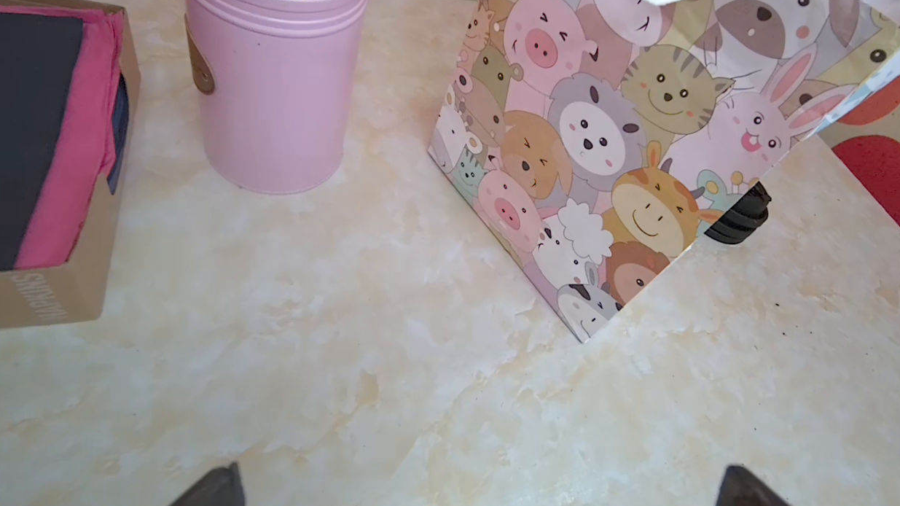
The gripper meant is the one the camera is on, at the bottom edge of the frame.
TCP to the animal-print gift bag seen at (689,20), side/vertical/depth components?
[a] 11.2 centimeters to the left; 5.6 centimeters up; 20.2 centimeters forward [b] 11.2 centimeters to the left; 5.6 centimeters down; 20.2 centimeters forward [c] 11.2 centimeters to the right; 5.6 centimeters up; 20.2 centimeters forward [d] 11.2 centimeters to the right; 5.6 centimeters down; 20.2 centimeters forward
c
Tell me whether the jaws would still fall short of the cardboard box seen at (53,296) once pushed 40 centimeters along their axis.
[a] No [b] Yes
a
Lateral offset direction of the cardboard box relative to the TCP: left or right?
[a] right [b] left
b
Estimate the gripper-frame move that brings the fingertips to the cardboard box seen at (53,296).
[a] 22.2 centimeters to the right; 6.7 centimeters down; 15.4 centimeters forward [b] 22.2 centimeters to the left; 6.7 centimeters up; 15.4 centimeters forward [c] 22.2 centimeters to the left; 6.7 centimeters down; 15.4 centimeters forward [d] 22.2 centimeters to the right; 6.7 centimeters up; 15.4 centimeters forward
c
